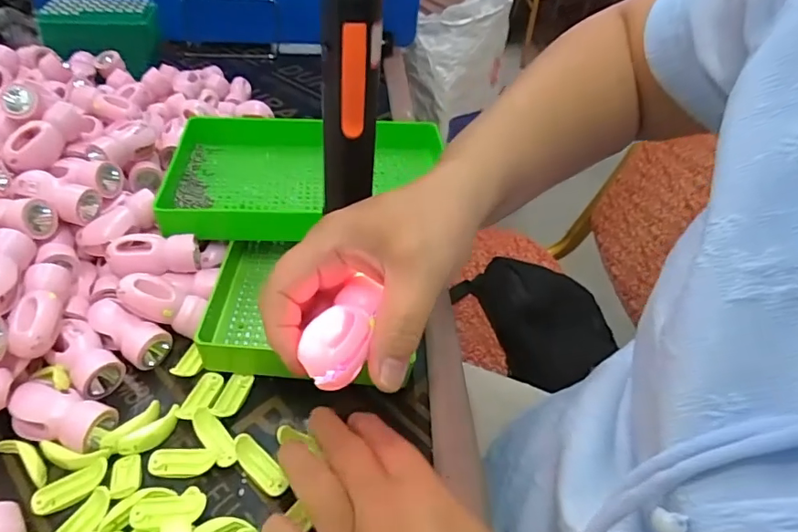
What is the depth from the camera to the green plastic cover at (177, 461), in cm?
30.9
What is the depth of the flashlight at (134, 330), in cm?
36.3
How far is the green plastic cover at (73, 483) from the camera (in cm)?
29.2
